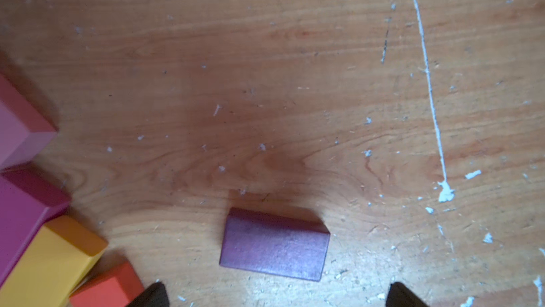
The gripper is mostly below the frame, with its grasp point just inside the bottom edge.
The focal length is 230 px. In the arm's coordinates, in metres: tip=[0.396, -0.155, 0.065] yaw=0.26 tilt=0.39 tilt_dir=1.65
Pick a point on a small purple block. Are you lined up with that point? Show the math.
Small purple block: pixel (274, 244)
Spot straight below the gripper: (271, 257)
Offset right in the picture ≈ 0.002 m
Offset up in the picture ≈ 0.008 m
Picture right, in the arm's axes = (cos(yaw), sin(yaw)) = (cos(0.26), sin(0.26)) = (0.966, 0.257)
Picture up, in the arm's axes = (-sin(yaw), cos(yaw)) = (-0.257, 0.966)
Move = offset right * picture right + offset up * picture up = 0.002 * (0.966, 0.257) + 0.008 * (-0.257, 0.966) = (0.000, 0.008) m
Target = tip + move = (0.396, -0.155) + (0.000, 0.008) = (0.396, -0.147) m
Distance to move = sqrt(0.000^2 + 0.008^2) = 0.008 m
Lined up (within 0.02 m)? 0.008 < 0.02, so yes
